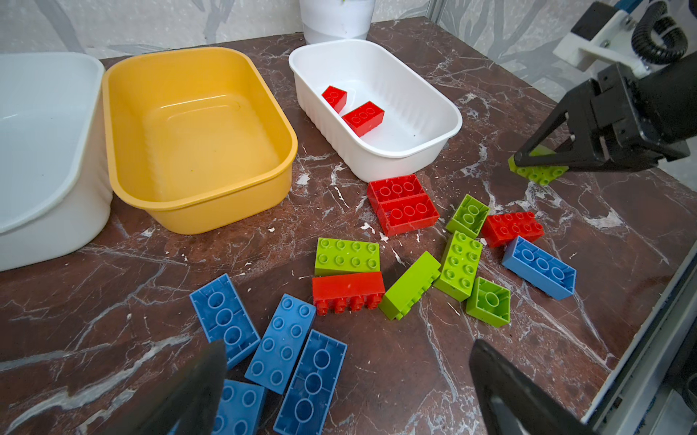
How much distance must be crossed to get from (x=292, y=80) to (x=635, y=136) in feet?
1.43

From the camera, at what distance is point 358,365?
0.21 meters

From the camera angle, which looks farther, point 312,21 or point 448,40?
point 448,40

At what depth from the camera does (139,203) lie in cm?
19.5

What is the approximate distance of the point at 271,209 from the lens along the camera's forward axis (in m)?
0.29

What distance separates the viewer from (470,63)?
0.56m

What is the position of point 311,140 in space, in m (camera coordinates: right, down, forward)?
(-0.052, -0.103, 0.357)

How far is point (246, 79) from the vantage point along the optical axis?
34.8cm

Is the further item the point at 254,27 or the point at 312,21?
the point at 254,27

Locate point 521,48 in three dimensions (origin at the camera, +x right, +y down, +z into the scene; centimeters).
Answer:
(41.0, -37.1, 57.7)

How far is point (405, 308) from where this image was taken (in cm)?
21.5

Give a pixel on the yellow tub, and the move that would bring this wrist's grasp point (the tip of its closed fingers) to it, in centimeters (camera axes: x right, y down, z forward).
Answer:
[200,214], offset (-13.5, -5.2, 13.2)

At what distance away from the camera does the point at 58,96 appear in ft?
1.02

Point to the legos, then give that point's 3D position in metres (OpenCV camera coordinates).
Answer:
(347, 258), at (0.000, 0.039, 0.244)

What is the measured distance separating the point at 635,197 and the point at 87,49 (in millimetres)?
907

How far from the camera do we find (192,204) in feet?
0.67

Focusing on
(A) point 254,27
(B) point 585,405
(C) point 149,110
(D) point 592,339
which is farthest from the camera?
(A) point 254,27

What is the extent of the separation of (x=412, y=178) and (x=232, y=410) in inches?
10.82

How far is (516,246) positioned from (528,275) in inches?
1.26

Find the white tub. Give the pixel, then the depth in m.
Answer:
(396,165), 0.285 m
